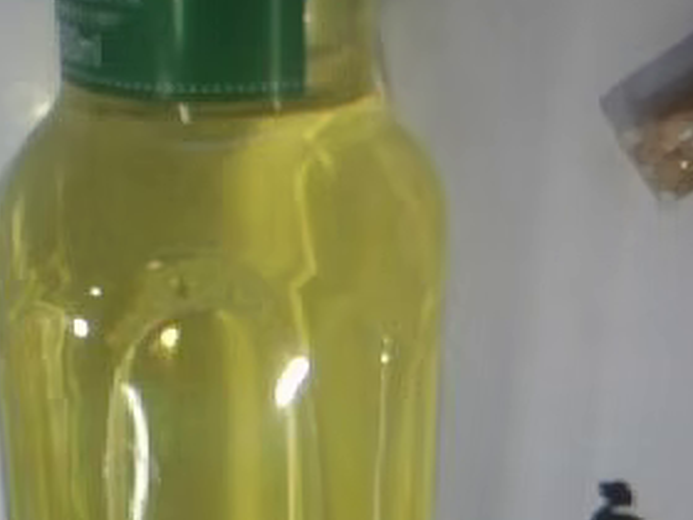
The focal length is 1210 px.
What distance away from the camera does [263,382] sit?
0.488 feet

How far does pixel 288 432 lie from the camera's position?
0.503 ft

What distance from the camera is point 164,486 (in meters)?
0.152

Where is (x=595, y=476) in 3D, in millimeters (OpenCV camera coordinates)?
(44, 38, 221)

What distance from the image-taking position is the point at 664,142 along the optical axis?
0.625ft

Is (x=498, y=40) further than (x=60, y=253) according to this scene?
Yes

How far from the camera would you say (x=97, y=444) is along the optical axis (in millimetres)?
150

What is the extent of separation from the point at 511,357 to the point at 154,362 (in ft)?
0.276

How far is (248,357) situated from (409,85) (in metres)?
0.064

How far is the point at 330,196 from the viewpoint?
0.148 metres

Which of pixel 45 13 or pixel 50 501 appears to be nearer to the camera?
pixel 50 501

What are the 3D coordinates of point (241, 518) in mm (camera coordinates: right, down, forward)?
(-14, 33, 155)

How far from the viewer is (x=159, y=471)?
5.93 inches

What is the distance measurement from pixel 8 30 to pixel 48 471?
0.073 metres

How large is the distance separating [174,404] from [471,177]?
0.073 m

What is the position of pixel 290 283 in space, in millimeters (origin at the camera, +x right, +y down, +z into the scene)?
(-7, 3, 148)

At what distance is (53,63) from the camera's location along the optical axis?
19.0 cm

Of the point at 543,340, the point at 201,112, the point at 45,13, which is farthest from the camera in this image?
the point at 543,340

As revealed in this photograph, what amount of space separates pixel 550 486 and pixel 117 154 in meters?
0.114

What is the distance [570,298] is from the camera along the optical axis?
0.208 m

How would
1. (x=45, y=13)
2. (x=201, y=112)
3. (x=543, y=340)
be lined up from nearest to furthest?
1. (x=201, y=112)
2. (x=45, y=13)
3. (x=543, y=340)

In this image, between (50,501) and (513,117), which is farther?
(513,117)
